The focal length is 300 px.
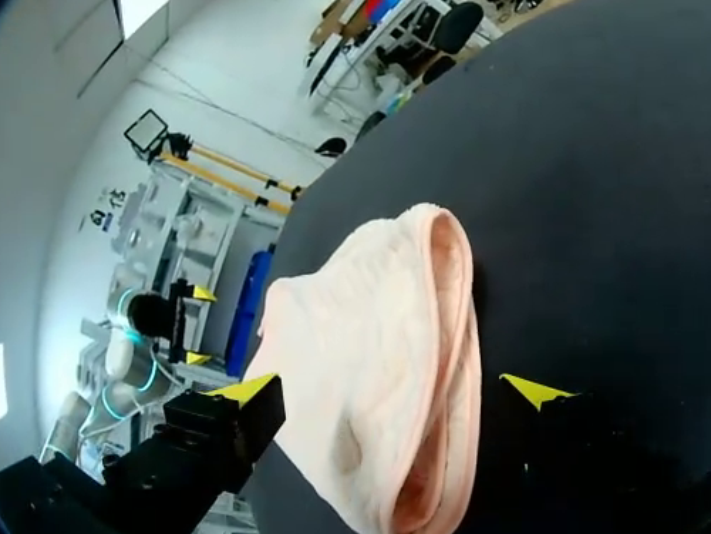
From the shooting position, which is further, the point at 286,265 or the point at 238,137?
the point at 238,137

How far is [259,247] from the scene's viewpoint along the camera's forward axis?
2.14 metres

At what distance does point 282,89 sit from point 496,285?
104.19 inches

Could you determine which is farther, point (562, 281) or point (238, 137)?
point (238, 137)

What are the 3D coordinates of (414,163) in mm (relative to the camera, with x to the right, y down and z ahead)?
(58, -106, 288)

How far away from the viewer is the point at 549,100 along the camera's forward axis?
145 millimetres

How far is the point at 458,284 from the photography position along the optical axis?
0.13m

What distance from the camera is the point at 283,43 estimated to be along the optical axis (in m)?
2.14

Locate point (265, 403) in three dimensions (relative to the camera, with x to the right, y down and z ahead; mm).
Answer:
(-31, 45, 90)

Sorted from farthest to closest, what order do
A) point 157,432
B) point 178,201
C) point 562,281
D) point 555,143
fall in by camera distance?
point 178,201 > point 555,143 > point 562,281 > point 157,432

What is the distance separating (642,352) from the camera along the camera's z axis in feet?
0.22

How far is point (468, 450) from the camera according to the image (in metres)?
0.11

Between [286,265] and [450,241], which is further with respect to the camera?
[286,265]

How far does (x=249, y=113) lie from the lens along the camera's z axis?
2.11 m

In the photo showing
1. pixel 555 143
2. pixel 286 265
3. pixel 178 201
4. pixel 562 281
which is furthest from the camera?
pixel 178 201

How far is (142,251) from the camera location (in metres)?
1.60

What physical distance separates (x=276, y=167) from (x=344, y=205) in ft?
6.62

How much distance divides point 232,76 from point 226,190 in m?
1.16

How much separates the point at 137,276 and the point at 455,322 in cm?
207.0

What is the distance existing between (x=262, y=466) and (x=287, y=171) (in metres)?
2.18

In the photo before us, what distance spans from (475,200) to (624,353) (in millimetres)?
137

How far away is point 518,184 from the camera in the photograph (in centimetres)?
15.4

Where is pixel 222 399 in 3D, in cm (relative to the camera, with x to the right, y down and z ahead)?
(-4.0, 3.7, 7.5)
